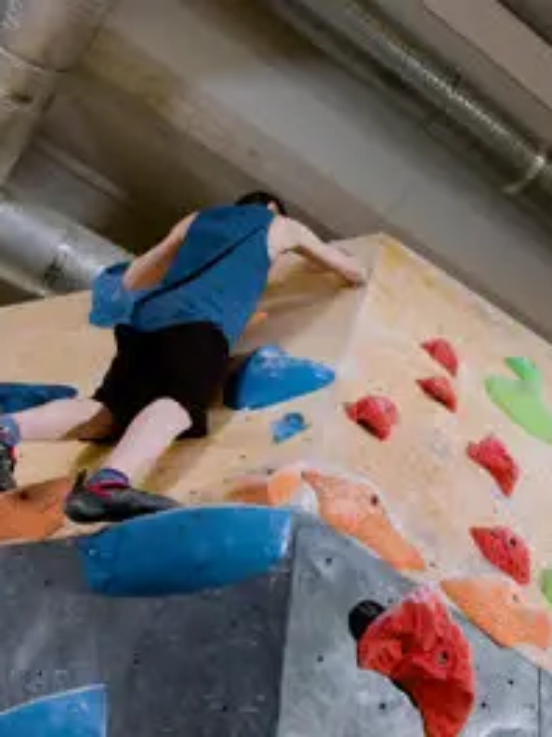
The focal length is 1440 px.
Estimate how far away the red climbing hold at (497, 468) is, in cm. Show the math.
Edges: (470, 442), (514, 490)
Actual span ~ 11.0 cm
Apparent span = sqrt((514 - 470)**2 + (490 - 442)**2) = 65 px
Distance from the camera = focal length * actual span / apparent span = 1440 * 11.0 / 65 = 243.7 cm
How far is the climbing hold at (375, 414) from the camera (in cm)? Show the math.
Edges: (347, 403), (390, 436)
Actual span ~ 8.3 cm
Apparent span = sqrt((390 - 347)**2 + (436 - 403)**2) = 54 px
Distance from the camera = focal length * actual span / apparent span = 1440 * 8.3 / 54 = 221.3 cm
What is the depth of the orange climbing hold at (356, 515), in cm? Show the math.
Edges: (301, 475), (422, 555)
Actual span ~ 19.5 cm
Apparent span = sqrt((422 - 301)**2 + (555 - 475)**2) = 145 px
Distance from the camera = focal length * actual span / apparent span = 1440 * 19.5 / 145 = 193.7 cm
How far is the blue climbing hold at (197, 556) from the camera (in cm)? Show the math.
Edges: (79, 555), (291, 531)
Actual span ~ 25.7 cm
Apparent span = sqrt((291 - 79)**2 + (555 - 531)**2) = 213 px
Distance from the camera = focal length * actual span / apparent span = 1440 * 25.7 / 213 = 173.7 cm
